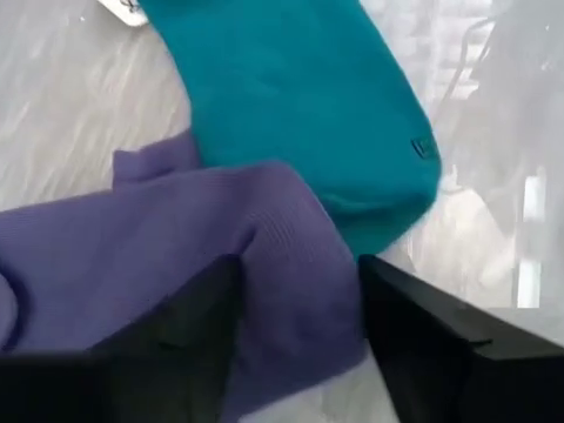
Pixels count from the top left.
Input: From the camera's view, does the purple sock at x=146, y=254 add to the count of things on the gripper's left side?
Options: no | yes
Output: yes
Input: Between the purple sock at x=146, y=254 and the image centre, which has the smaller pixel x-coordinate, the centre or the object?
Options: the object | the centre
Output: the object
